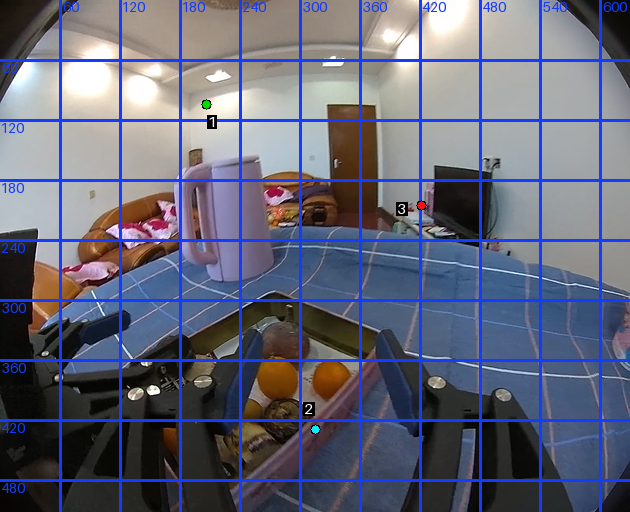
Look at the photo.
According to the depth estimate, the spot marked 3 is eight feet from the camera.
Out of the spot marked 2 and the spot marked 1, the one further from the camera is the spot marked 1.
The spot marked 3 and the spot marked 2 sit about nine feet from each other.
